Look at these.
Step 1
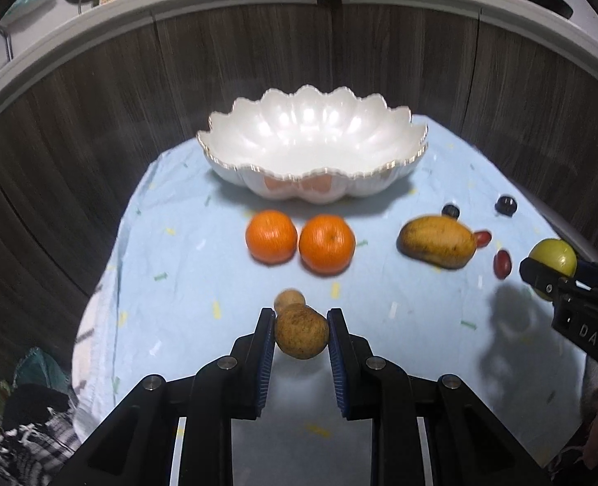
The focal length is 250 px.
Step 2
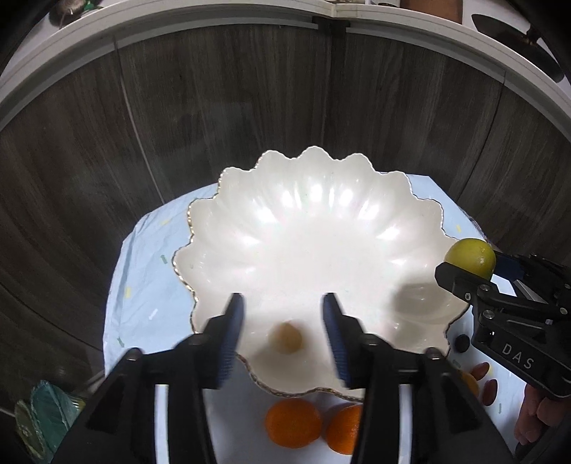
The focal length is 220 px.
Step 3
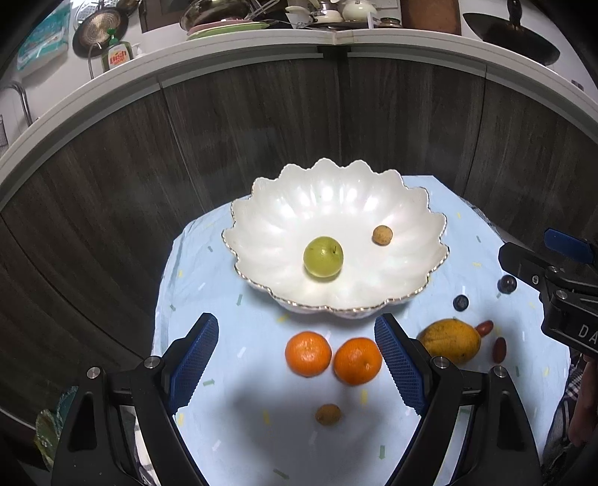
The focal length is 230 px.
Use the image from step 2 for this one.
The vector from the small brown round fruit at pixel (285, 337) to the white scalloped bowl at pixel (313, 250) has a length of 0.11 m.
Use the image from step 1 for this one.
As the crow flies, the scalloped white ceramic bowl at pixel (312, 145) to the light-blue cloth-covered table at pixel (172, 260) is 0.25 m.
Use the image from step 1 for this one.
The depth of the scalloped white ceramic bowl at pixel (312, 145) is 0.36 m.
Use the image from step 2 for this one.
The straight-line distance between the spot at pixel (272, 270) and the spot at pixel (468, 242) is 0.19 m.
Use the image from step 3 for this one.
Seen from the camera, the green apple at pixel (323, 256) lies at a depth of 0.26 m.
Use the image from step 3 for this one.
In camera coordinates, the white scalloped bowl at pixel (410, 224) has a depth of 0.30 m.
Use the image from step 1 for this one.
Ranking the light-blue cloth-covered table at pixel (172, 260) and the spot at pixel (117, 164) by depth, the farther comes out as the spot at pixel (117, 164).
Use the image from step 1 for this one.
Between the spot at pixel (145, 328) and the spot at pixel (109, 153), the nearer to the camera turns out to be the spot at pixel (145, 328).
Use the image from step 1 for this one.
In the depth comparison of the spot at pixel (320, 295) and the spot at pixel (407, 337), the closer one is the spot at pixel (407, 337).
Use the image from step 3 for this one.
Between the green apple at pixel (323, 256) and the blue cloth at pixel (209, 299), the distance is 0.16 m.
